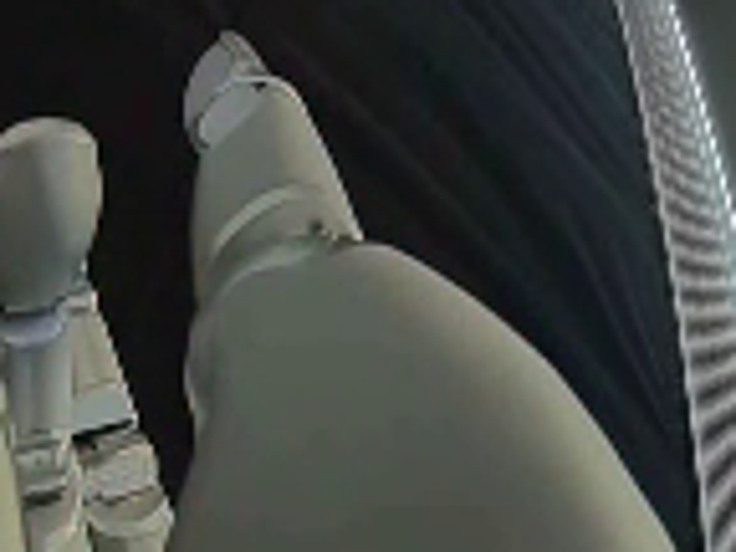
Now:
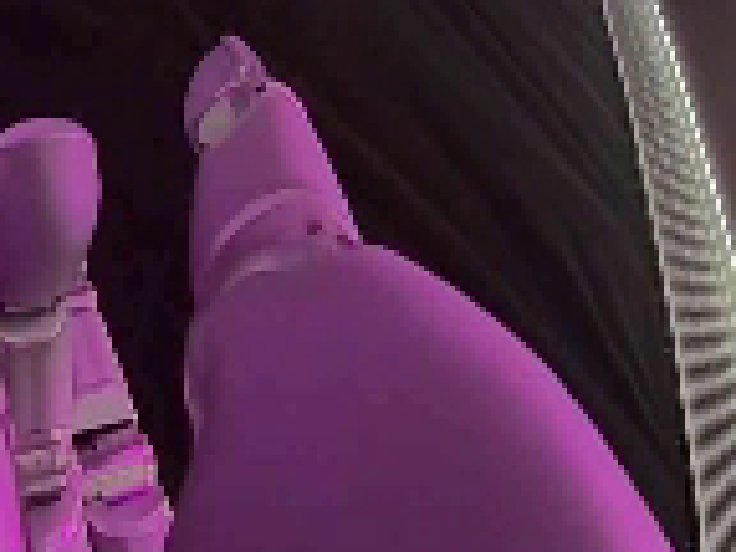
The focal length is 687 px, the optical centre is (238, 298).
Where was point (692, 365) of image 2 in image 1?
[697, 352]
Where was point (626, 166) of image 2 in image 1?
[634, 151]
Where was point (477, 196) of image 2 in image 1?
[486, 176]
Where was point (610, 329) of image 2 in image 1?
[618, 314]
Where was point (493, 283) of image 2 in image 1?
[501, 263]
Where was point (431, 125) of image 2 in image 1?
[441, 104]
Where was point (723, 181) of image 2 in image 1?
[731, 169]
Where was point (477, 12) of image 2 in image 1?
out of view
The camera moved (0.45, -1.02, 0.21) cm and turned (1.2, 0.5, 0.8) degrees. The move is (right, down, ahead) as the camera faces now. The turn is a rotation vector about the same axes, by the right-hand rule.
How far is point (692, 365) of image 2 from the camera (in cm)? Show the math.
In image 1: (697, 352)
Lens distortion: too large to triangulate
Depth ≈ 172.3 cm
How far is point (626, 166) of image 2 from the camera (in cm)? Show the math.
In image 1: (634, 151)
Lens distortion: too large to triangulate
Depth ≈ 204.3 cm
